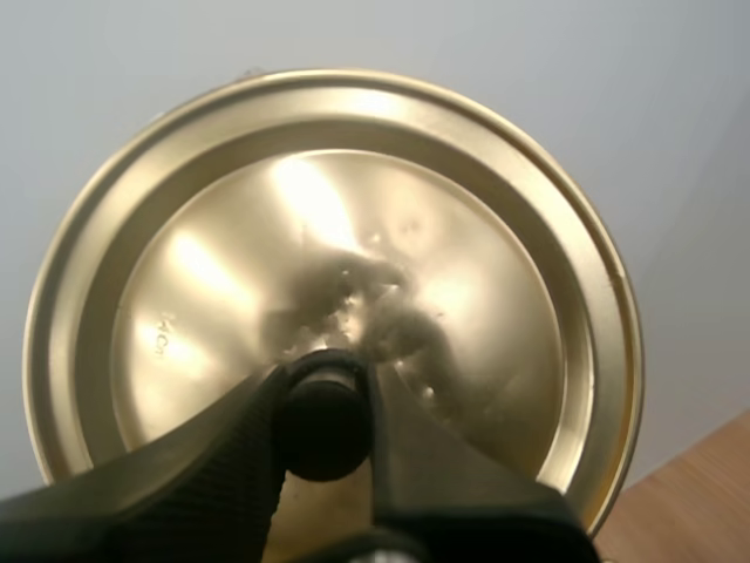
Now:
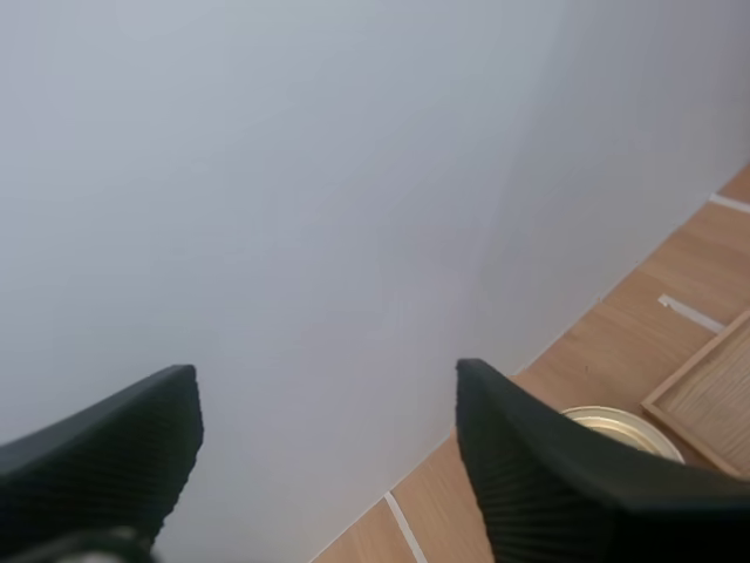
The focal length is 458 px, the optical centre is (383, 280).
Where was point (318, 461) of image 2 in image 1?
out of view
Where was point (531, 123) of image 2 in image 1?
[653, 280]
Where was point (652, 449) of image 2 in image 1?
out of view
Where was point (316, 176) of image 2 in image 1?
hidden
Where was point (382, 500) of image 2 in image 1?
out of view
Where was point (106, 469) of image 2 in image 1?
on the gripper
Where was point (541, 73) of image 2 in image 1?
[670, 236]
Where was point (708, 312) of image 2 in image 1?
out of view
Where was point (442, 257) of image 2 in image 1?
hidden
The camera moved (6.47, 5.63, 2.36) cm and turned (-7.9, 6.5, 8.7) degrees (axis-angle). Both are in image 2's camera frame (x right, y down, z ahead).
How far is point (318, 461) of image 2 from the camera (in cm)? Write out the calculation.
Match in image 1: out of view, so can't triangulate
Estimated depth ≈ 55.3 cm
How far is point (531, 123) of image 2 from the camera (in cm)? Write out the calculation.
Match in image 1: (653, 280)
Lens distortion: small
With the camera's turn undone = (653, 280) rotated by (7.9, -6.5, -8.7) degrees = (583, 183)
Parallax in y = 183 - 123 = 60 px
Pixels from centre = 183 - 280 = -97 px
Depth = (focal length · move down - pixels from centre · move ahead) / parallax = (458 · 5.63 - (-97) · 2.36) / 60 = (2578.54 - (-228.92)) / 60 = 2807.46 / 60 = 46.8 cm
